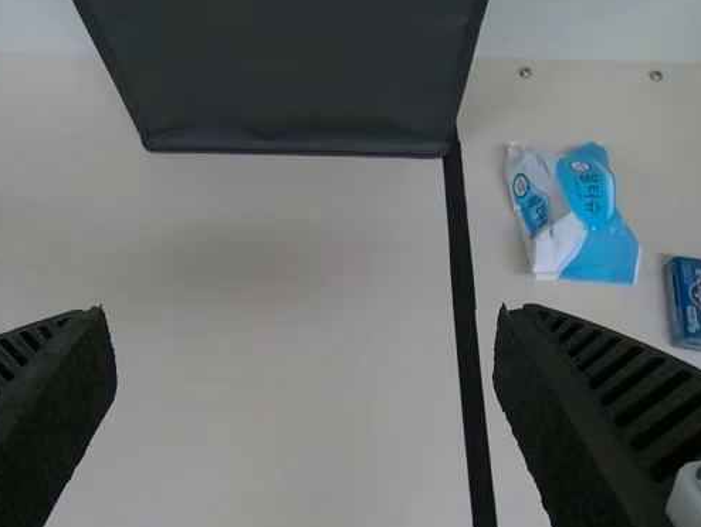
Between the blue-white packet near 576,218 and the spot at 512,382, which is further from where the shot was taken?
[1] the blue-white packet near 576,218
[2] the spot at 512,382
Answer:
[1]
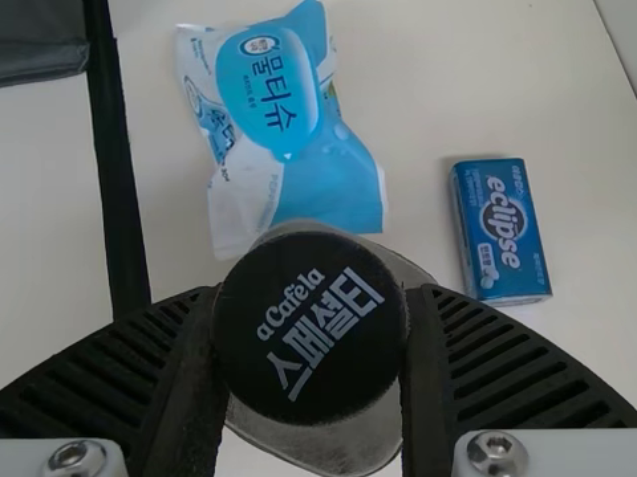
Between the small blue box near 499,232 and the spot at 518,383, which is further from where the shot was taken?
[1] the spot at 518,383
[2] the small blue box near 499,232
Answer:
[2]
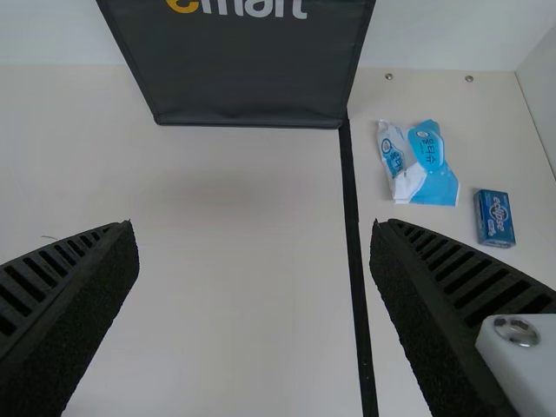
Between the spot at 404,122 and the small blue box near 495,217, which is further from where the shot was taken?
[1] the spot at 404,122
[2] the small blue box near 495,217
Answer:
[1]
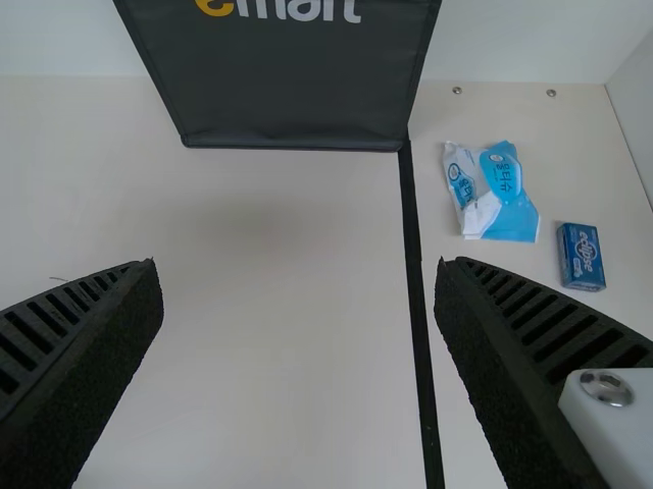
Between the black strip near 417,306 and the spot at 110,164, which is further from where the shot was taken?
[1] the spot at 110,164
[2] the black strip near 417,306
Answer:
[1]
